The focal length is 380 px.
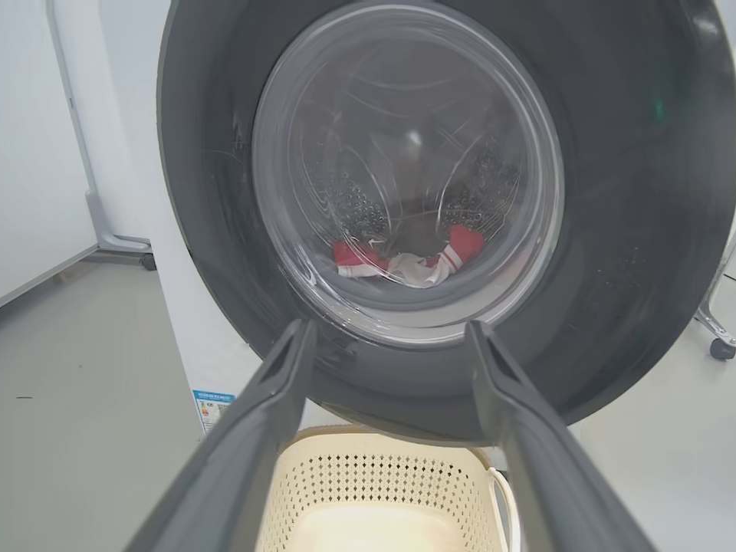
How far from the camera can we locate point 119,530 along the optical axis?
504mm

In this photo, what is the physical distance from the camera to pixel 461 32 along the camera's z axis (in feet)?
1.102

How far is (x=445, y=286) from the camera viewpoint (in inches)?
17.89

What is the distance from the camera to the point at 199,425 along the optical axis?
2.218 feet

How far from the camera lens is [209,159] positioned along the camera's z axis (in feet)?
1.290

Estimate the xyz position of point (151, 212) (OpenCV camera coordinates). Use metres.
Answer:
(-0.244, -0.071, 0.441)

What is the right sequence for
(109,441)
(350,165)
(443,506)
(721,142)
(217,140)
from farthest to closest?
(109,441) → (443,506) → (350,165) → (217,140) → (721,142)

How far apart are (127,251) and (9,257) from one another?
345 millimetres

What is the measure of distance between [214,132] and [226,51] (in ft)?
0.241

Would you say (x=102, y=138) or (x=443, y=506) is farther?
(x=102, y=138)

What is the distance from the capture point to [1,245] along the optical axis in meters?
0.902

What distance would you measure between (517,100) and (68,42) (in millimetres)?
1180

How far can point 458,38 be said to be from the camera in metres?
0.338

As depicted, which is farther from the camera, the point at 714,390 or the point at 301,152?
the point at 714,390

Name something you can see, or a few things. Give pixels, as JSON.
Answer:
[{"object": "clothes", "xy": [408, 259]}]

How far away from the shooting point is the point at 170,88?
1.175 ft

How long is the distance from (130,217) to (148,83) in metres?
0.961

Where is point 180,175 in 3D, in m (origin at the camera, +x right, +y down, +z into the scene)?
(-0.186, -0.099, 0.389)
